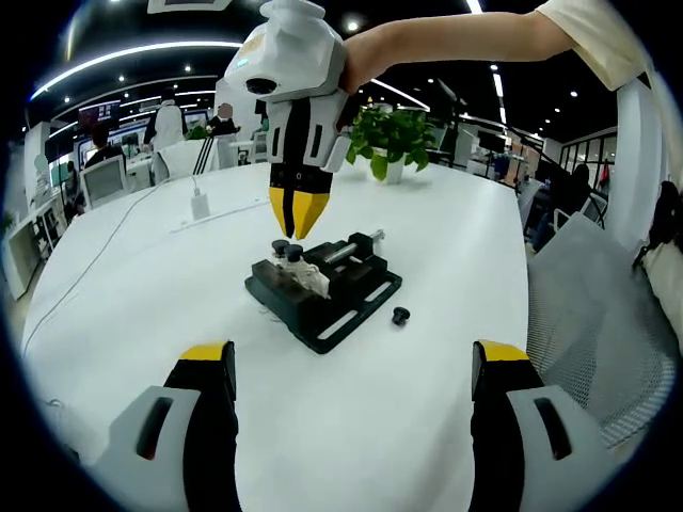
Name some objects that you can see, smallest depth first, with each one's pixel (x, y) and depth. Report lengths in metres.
black screw: [294, 252]; 0.211 m
black screw: [279, 246]; 0.218 m
black screw: [401, 315]; 0.218 m
black bench vise: [361, 281]; 0.254 m
green potted plant: [391, 142]; 0.698 m
white office chair: [227, 156]; 1.000 m
green potted plant: [199, 132]; 2.170 m
white office chair: [258, 154]; 2.707 m
computer monitor: [260, 106]; 3.038 m
computer monitor: [195, 118]; 3.838 m
computer monitor: [494, 143]; 3.872 m

